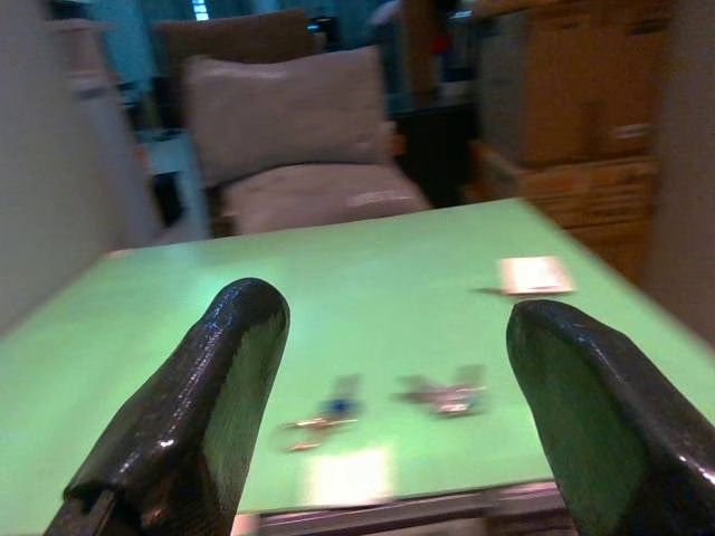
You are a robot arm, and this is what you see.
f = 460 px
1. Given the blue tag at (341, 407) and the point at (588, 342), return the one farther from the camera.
The blue tag at (341, 407).
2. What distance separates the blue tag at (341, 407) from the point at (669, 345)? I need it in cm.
26.6 centimetres.
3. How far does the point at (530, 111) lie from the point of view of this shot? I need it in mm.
998 millimetres.
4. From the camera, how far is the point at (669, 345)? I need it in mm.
360 millimetres.
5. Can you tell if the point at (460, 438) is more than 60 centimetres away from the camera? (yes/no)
No.
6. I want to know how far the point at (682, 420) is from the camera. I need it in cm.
6.0 centimetres.
